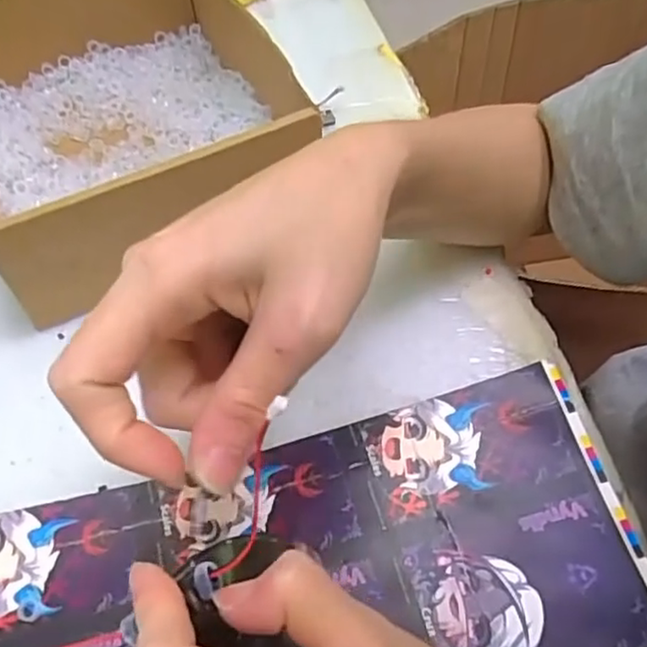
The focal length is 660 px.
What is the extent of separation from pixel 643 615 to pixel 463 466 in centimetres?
8.2

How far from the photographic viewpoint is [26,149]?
404 mm

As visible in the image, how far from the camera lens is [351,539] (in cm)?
26.4

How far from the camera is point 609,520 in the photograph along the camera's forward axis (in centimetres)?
25.9

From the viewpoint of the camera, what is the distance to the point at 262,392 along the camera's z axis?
0.572ft

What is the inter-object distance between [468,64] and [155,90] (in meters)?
0.609

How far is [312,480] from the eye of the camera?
0.277 metres

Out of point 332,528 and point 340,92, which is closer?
point 332,528

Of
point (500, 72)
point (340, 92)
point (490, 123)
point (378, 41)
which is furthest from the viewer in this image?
point (500, 72)

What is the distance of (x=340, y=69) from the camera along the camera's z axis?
44.6 centimetres

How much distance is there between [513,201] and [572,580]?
0.170 m

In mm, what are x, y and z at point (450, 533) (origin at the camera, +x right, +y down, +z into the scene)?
(51, 84, 263)

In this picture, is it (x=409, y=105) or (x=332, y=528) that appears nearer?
(x=332, y=528)

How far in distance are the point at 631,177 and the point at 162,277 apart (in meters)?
0.207

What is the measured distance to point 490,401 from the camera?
283 millimetres

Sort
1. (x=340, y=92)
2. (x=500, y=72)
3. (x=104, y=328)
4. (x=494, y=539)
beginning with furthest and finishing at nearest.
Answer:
(x=500, y=72)
(x=340, y=92)
(x=494, y=539)
(x=104, y=328)

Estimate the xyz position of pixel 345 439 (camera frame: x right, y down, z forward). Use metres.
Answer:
(0.009, 0.051, 0.286)

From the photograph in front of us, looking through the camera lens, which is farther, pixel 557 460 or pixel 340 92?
pixel 340 92

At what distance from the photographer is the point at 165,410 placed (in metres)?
0.188

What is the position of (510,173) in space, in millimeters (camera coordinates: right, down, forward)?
(86, -69, 311)

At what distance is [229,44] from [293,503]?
287 millimetres

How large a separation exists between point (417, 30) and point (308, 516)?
6.312 feet

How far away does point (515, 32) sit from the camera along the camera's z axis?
2.945 feet
